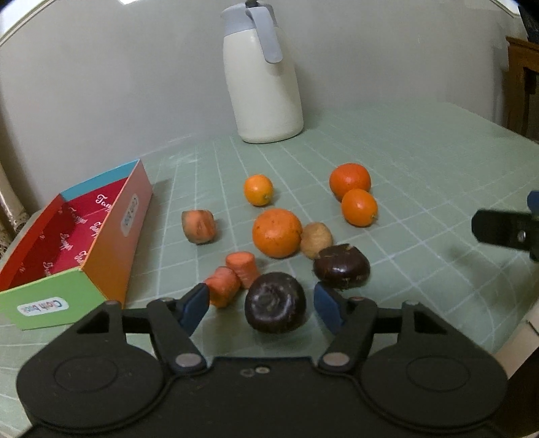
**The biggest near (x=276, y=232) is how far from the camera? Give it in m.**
about 0.183 metres

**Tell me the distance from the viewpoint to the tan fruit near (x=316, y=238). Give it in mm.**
about 178 millimetres

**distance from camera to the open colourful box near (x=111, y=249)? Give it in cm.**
about 18.7 centimetres

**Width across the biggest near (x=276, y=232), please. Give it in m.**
about 0.037 metres

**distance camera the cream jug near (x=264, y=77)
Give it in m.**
about 0.351 metres

